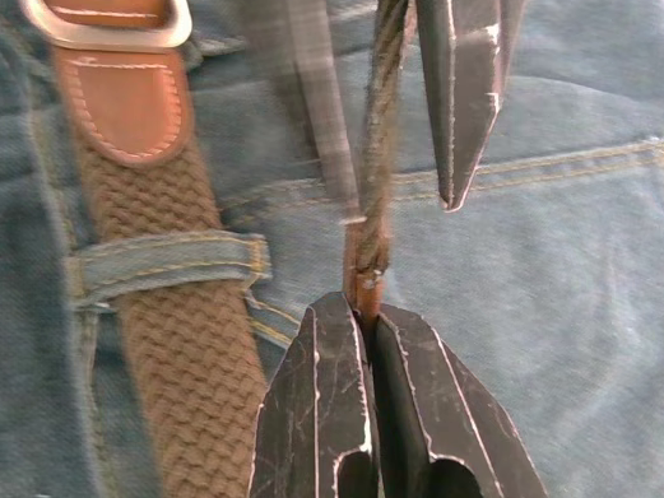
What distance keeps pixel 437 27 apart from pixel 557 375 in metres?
0.149

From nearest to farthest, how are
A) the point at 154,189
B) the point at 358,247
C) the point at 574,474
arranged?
the point at 358,247
the point at 154,189
the point at 574,474

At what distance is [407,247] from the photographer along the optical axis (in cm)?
17.2

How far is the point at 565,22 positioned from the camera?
0.221m

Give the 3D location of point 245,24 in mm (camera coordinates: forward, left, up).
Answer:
(72, 13, 32)

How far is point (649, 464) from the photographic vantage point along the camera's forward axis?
18.3 centimetres

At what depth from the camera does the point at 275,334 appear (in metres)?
0.143

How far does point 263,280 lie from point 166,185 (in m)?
0.038

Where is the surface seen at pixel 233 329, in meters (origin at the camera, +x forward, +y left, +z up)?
(0.135, 0.027, -0.022)

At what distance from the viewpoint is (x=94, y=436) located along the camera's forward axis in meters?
0.132

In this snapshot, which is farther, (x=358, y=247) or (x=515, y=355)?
(x=515, y=355)

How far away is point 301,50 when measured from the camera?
0.233 feet

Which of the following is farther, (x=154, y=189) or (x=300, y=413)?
(x=154, y=189)

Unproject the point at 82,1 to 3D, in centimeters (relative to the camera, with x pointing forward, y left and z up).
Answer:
(14.2, 7.1, 7.0)

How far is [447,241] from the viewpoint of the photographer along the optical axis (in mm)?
179

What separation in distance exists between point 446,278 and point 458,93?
10.8cm

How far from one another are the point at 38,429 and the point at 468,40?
0.137 metres

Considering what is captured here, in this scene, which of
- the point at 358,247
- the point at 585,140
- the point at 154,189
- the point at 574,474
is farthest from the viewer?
the point at 585,140

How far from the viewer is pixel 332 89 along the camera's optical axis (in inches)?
2.90

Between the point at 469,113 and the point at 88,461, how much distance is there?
0.127m

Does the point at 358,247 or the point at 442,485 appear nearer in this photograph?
the point at 442,485

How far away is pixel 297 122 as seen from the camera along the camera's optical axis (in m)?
0.076

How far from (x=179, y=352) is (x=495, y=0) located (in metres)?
0.105
